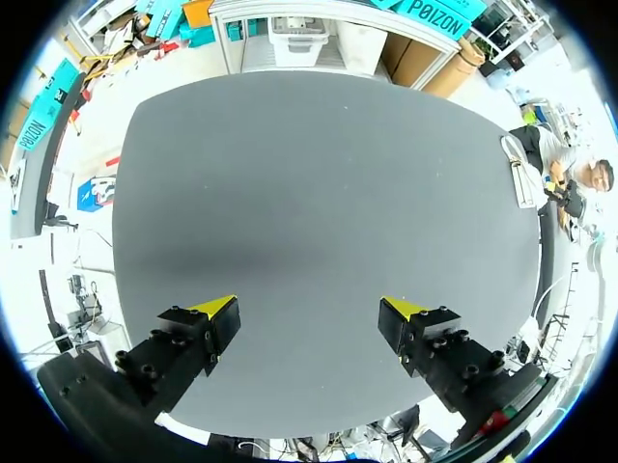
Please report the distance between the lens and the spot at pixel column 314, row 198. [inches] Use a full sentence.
The spot at pixel column 314, row 198 appears at a camera distance of 10.9 inches.
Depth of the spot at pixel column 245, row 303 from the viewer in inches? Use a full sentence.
The distance between the lens and the spot at pixel column 245, row 303 is 10.1 inches.
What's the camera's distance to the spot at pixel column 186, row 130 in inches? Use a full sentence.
The estimated depth of the spot at pixel column 186, row 130 from the camera is 10.3 inches.
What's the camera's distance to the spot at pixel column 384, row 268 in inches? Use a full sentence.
The z-distance from the camera to the spot at pixel column 384, row 268 is 11.1 inches.
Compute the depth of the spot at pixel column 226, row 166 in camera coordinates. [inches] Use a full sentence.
From the lens, the spot at pixel column 226, row 166 is about 10.5 inches away.
